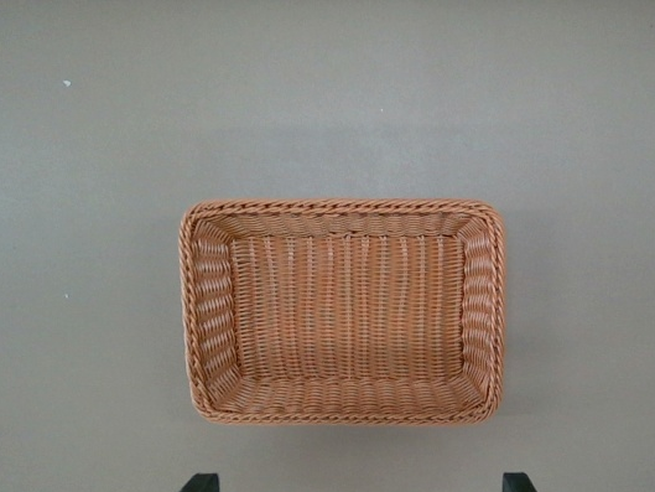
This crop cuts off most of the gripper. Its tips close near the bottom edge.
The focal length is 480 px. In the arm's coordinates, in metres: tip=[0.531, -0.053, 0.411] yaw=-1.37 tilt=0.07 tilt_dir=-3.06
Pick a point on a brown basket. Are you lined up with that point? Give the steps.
Brown basket: at (332, 310)
Spot straight below the gripper: (387, 299)
Error right in the picture ≈ -0.066 m
Error up in the picture ≈ -0.012 m
Picture right, in the arm's axes = (cos(yaw), sin(yaw)) = (cos(-1.37), sin(-1.37)) = (0.199, -0.980)
Picture up, in the arm's axes = (-sin(yaw), cos(yaw)) = (0.980, 0.199)
Move = error right · picture right + error up · picture up = -0.066 · (0.199, -0.980) + (-0.012) · (0.980, 0.199) = (-0.025, 0.062) m
Target = tip + move = (0.531, -0.053) + (-0.025, 0.062) = (0.506, 0.009) m
Distance to move = √((-0.025)² + 0.062²) = 0.067 m
Lined up (within 0.02 m)? 0.067 ≥ 0.02, so no
